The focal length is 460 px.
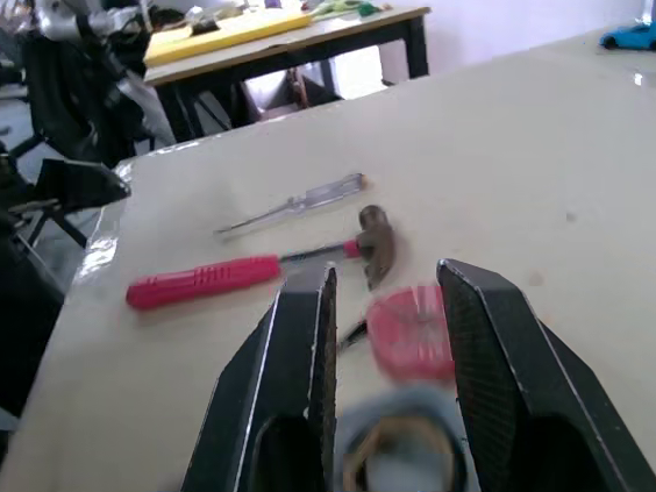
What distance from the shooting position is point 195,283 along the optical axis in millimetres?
299

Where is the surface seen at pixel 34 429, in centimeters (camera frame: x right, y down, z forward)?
(-15.5, 9.7, 24.1)

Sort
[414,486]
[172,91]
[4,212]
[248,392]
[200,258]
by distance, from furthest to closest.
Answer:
[172,91] > [200,258] > [4,212] > [414,486] > [248,392]

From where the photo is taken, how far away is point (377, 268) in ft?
0.88

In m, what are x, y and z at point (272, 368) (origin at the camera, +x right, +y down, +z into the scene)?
(-0.008, 0.017, 0.064)

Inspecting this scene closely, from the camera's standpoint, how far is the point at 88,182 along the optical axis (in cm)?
30.2

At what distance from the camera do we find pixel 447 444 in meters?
0.16

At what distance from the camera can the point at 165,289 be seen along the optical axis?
302 millimetres

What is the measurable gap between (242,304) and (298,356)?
9.15 inches

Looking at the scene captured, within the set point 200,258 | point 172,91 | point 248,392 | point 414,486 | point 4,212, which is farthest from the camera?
point 172,91

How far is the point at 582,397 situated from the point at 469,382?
2.1 centimetres

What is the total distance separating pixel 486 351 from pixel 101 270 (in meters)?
0.37

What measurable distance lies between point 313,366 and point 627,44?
655 millimetres

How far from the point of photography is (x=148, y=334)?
11.35 inches

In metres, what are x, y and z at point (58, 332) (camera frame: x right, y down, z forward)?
(-0.186, 0.059, 0.317)

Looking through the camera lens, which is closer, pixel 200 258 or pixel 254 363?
pixel 254 363

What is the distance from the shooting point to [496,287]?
76 mm

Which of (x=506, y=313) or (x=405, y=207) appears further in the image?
(x=405, y=207)

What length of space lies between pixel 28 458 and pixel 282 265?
0.17 meters

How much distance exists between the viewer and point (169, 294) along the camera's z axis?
30.1 centimetres

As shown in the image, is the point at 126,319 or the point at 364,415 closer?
the point at 364,415

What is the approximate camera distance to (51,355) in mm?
295

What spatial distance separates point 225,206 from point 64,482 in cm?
25.3
